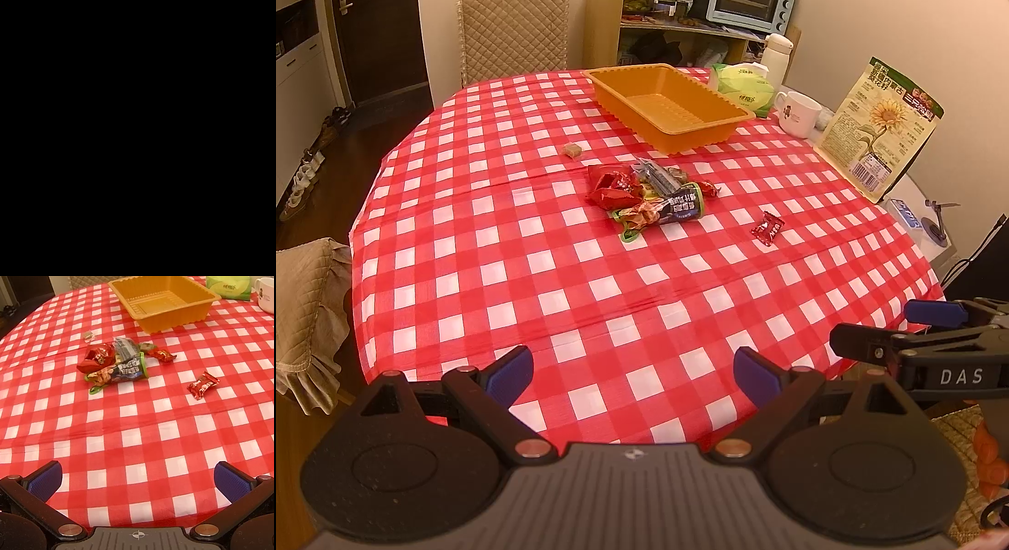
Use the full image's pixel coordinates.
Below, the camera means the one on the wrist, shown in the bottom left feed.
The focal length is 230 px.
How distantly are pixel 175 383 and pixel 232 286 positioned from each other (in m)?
0.39

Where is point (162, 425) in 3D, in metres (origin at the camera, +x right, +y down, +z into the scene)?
(0.037, 0.019, 0.345)

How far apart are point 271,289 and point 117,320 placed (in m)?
0.42

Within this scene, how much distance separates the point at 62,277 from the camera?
139.2 centimetres

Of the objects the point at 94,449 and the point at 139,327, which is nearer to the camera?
the point at 94,449

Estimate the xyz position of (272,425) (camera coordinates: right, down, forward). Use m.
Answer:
(0.211, 0.020, 0.319)

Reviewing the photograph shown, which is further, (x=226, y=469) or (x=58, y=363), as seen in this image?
(x=58, y=363)

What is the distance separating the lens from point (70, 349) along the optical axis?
0.52 m

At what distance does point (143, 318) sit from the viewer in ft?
1.52

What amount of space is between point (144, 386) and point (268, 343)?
300 millimetres

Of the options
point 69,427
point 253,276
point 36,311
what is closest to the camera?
point 69,427

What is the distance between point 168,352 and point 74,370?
19.4 cm

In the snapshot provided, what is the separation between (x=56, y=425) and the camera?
381 mm

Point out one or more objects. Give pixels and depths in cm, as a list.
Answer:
- small tan cube (88, 335): 52.9 cm
- empty orange tray (169, 316): 47.6 cm

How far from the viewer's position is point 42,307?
0.74 meters

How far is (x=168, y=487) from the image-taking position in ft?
0.96

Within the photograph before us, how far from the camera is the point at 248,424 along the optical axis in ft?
1.07

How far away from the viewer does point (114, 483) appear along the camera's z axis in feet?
1.00
